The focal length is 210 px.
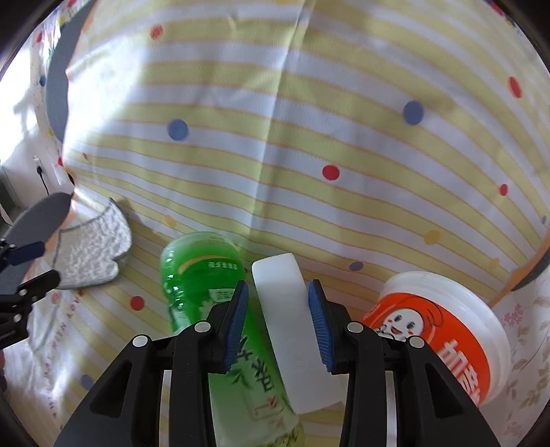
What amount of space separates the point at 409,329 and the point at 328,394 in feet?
0.184

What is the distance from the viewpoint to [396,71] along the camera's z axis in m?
0.071

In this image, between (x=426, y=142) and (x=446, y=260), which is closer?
(x=426, y=142)

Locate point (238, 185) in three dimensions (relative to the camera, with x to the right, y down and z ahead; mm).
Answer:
(-25, -31, 132)

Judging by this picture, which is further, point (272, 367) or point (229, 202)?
point (229, 202)

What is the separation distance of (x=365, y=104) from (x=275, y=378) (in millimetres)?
156

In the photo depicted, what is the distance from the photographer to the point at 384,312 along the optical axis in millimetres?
111

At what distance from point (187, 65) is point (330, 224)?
0.135m

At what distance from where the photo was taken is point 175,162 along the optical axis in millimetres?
127

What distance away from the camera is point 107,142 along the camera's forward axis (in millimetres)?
124

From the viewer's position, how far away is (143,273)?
0.594ft

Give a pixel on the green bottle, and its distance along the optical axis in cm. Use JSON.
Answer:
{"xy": [206, 295], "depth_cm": 12.1}

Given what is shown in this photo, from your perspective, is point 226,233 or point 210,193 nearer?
point 210,193

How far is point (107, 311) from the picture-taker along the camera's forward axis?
14.4 cm

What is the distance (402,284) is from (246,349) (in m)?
0.102

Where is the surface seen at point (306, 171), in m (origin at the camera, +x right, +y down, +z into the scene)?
(0.017, -0.036, 0.117)

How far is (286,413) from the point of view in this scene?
86mm

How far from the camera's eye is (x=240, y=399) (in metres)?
0.086
